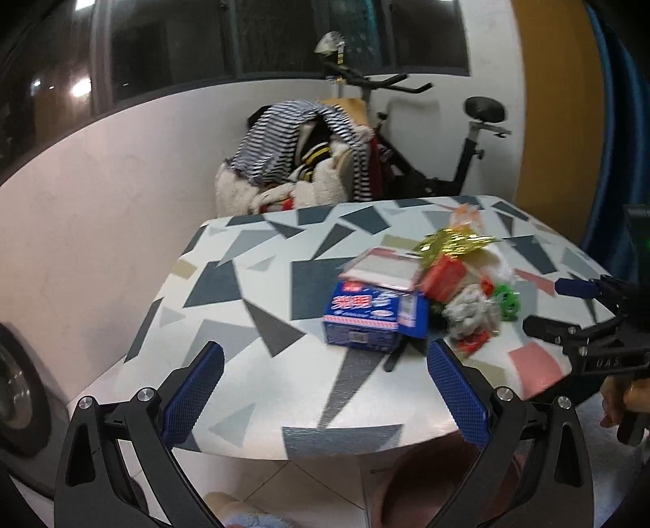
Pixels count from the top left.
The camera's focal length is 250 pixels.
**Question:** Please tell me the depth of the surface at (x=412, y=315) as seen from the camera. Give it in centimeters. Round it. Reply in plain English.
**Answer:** The estimated depth of the surface at (x=412, y=315) from the camera is 27 centimetres.

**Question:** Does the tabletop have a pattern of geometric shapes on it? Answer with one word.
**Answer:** Yes

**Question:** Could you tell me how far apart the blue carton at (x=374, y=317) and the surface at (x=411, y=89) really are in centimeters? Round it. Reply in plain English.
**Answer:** The Euclidean distance from the blue carton at (x=374, y=317) to the surface at (x=411, y=89) measures 135 centimetres.

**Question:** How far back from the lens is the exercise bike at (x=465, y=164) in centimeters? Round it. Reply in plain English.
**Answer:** From the viewpoint of this photo, the exercise bike at (x=465, y=164) is 92 centimetres away.

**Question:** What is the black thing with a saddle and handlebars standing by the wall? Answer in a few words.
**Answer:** An exercise bike

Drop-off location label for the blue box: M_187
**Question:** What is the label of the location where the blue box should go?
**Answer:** The blue box should go to the location labelled M_187.

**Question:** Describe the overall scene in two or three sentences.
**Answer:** A gripper with blue textured pads reaches toward a table covered in a pattern of grey, white and pink triangles. A cluster of small items, including a blue box and a shiny gold wrapper, sits on the table. Behind it are a pile of clothes and fabric, an exercise bike, a pale wall and dark windows.

